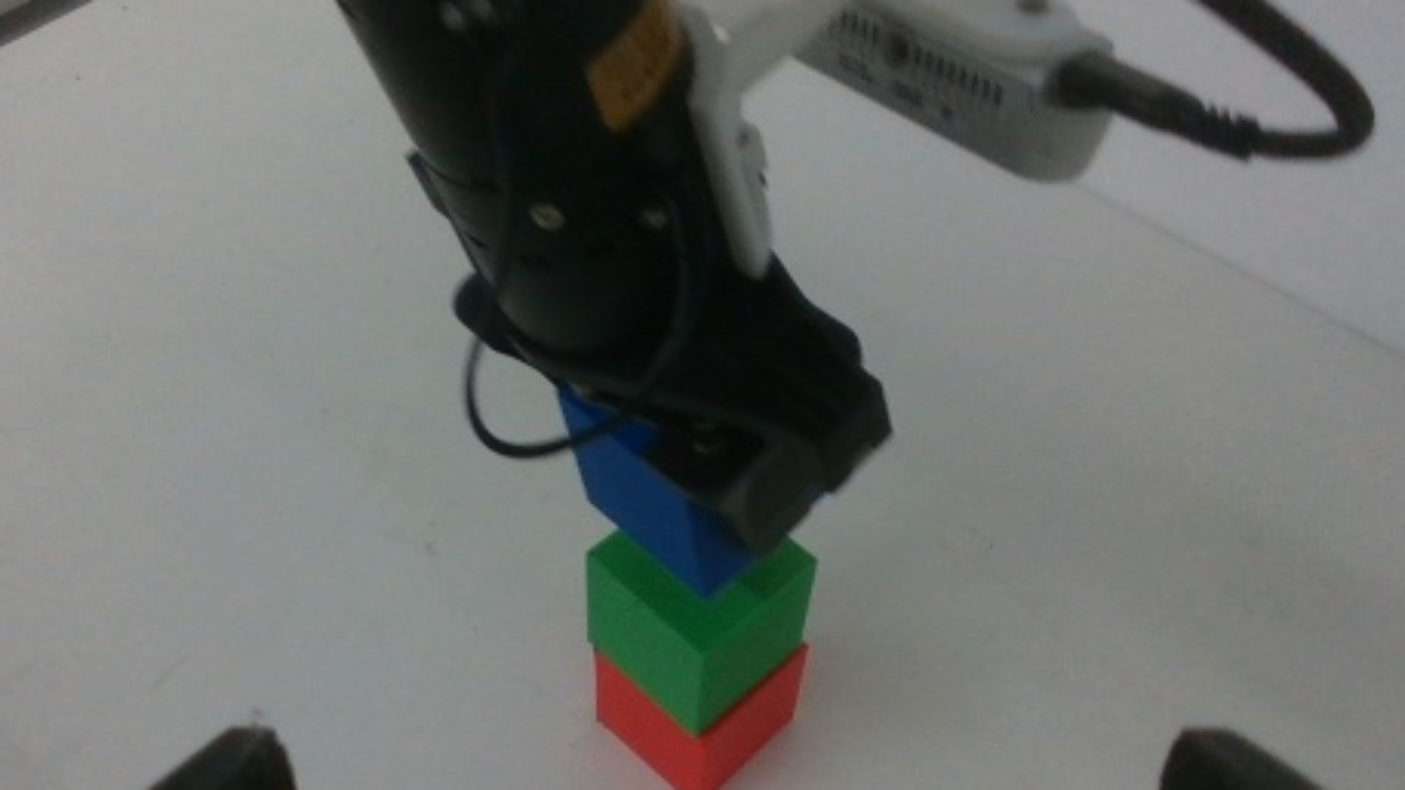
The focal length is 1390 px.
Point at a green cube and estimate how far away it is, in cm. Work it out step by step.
Position in the image: (693, 647)
Opposite edges: (590, 629), (799, 640)
Apparent size = √((799 - 590)² + (640 - 629)²) = 209 px
Actual size ≈ 6.6 cm
Distance = focal length × actual size / apparent size = 1390 × 6.6 / 209 = 43.9 cm
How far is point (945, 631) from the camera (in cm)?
53.0
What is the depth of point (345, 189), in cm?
66.4
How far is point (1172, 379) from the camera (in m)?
0.625
